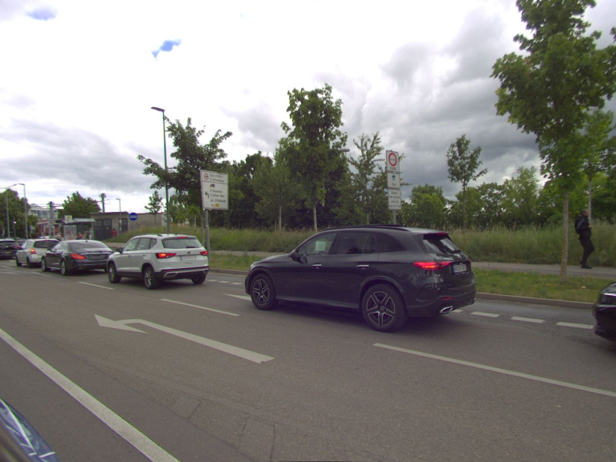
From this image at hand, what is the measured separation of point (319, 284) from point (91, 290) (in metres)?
8.48

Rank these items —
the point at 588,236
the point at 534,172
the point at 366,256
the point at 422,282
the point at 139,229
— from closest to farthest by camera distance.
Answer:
the point at 422,282
the point at 366,256
the point at 588,236
the point at 139,229
the point at 534,172

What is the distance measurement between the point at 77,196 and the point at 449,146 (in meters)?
57.2

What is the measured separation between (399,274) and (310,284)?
1.86 meters

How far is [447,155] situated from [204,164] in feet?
40.2

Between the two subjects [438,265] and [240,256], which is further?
[240,256]

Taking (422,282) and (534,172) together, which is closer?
(422,282)

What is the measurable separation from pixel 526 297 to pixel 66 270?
16126mm

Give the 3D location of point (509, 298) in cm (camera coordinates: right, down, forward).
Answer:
(438, 143, 819)

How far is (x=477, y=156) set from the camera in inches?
724

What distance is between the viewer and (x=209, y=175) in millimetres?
18350

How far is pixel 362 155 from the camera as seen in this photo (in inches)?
922

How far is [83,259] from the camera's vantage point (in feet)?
50.7

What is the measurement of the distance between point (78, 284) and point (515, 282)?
44.8 feet

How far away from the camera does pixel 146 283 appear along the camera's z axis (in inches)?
444

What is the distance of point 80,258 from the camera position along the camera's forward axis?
1536cm

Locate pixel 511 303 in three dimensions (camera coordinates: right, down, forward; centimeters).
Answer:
(432, 148, 800)

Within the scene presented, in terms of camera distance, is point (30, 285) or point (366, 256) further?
point (30, 285)

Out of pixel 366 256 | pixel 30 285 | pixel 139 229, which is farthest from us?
pixel 139 229

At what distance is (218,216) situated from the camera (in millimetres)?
48715

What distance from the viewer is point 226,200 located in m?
19.3

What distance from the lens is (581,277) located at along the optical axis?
9852 mm

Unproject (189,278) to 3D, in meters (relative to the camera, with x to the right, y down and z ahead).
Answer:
(-3.54, 1.37, 11.59)
